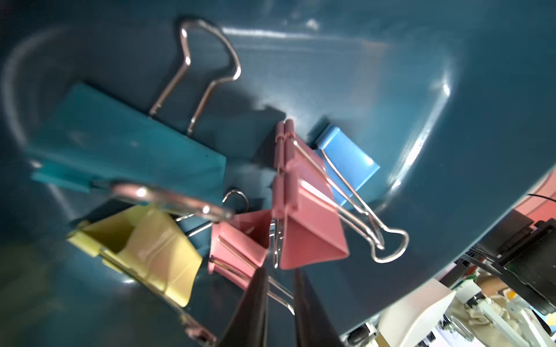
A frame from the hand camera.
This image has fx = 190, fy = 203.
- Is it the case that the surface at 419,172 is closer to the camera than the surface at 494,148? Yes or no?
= no
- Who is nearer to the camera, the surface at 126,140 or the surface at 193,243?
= surface at 126,140
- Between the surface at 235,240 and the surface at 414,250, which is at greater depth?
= surface at 414,250
